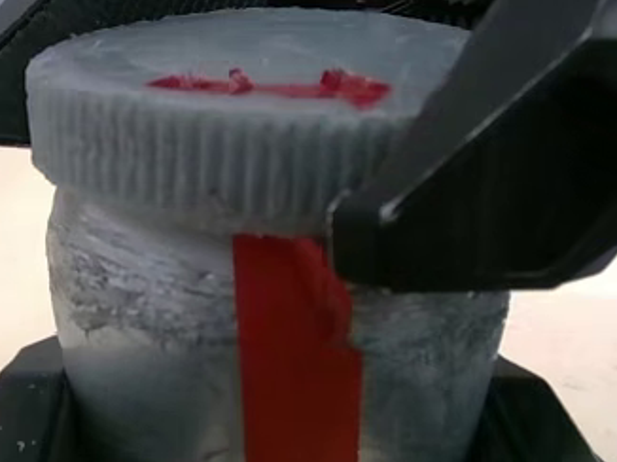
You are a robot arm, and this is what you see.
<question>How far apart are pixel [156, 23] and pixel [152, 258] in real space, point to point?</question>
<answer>3.2 cm.</answer>
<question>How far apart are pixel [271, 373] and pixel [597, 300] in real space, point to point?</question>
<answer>35.0 cm.</answer>
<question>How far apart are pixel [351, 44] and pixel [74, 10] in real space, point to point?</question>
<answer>2.9 cm.</answer>
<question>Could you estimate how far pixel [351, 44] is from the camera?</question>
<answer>7.6 cm.</answer>
